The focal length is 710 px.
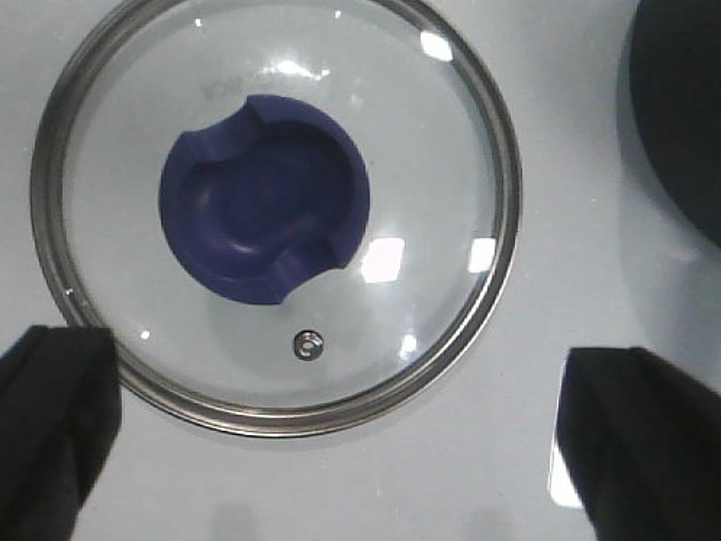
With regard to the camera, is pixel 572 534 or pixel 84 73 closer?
pixel 84 73

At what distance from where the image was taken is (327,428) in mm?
264

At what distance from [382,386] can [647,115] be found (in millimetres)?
132

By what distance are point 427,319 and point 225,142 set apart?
105mm

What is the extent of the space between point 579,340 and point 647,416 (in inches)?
7.23

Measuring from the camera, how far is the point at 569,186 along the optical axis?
262 mm

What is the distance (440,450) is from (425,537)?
3.3cm

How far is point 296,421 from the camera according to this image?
265mm

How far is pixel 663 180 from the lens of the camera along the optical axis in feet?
0.814

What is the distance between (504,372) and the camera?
0.268 m

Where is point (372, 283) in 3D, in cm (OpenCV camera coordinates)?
(0.4, 0.5, 26.4)

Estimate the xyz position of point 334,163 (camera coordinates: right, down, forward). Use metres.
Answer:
(-0.008, -0.031, 0.205)

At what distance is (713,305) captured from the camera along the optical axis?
0.873ft

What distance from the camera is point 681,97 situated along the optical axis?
0.211m

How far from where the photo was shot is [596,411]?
93 mm

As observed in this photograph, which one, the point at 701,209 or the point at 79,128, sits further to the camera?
the point at 79,128

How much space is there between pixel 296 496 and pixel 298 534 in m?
0.014

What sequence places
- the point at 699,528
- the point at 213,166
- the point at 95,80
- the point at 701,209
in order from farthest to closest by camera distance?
1. the point at 95,80
2. the point at 701,209
3. the point at 213,166
4. the point at 699,528

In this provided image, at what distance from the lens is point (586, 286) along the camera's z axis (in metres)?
0.265

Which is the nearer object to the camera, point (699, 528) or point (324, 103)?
point (699, 528)

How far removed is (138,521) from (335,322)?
10.4 centimetres

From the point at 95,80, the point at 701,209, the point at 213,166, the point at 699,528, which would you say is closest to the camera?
the point at 699,528

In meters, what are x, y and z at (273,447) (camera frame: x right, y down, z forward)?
(-0.032, 0.066, 0.270)
